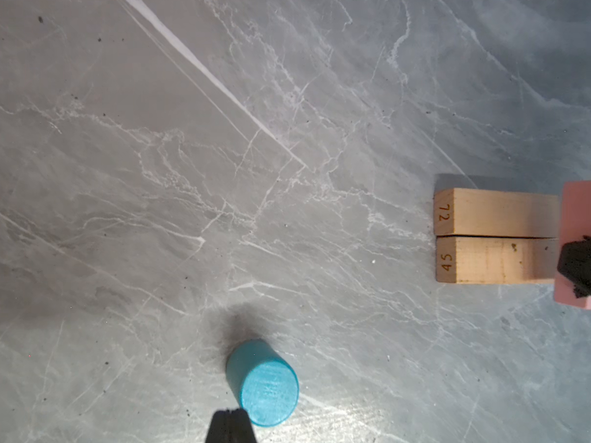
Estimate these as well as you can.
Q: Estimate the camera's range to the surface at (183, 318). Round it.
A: approx. 0.16 metres
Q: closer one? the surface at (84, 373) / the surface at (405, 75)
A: the surface at (84, 373)
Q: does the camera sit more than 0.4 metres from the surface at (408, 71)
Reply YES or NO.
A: NO
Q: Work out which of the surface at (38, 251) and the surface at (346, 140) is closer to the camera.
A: the surface at (38, 251)
